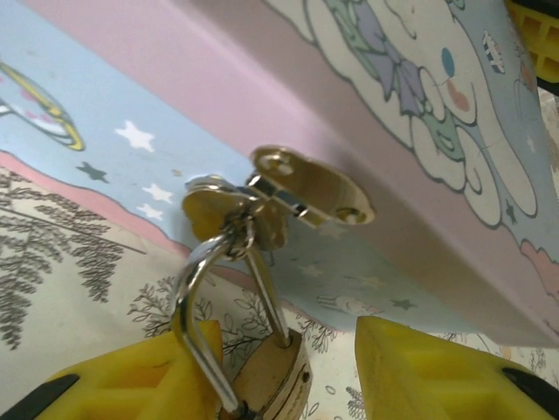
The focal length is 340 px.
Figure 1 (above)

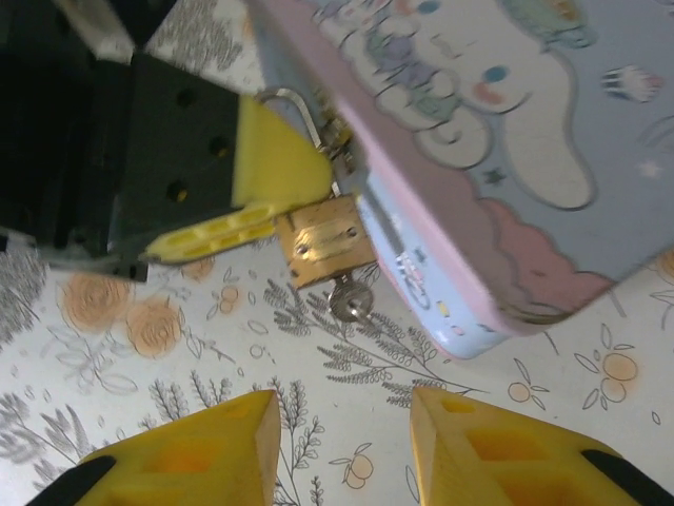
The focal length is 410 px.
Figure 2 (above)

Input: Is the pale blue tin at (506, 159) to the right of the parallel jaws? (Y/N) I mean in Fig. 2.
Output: Y
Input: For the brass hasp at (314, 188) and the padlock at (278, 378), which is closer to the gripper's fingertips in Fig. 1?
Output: padlock
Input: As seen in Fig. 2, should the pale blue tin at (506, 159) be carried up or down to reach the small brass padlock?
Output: down
